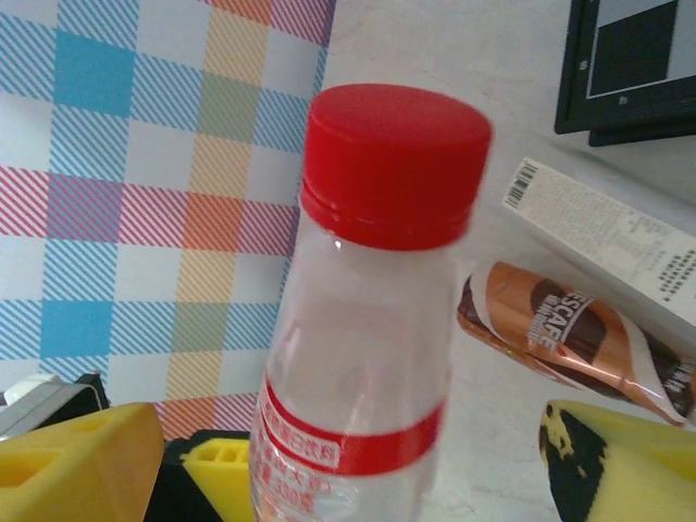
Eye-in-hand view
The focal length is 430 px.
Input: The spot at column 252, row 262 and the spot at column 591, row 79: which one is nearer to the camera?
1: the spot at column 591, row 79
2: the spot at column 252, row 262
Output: 1
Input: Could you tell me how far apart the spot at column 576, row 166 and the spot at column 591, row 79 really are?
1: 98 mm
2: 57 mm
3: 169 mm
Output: 2
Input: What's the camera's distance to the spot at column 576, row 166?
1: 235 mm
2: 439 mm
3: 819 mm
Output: 1
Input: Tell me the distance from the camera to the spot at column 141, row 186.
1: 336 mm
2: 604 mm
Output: 2
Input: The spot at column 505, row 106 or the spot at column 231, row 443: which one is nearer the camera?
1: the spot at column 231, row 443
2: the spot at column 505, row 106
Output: 1
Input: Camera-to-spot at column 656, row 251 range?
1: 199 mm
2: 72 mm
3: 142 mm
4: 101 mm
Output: 1
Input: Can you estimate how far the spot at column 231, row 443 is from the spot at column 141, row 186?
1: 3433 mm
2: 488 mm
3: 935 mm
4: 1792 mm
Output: 2
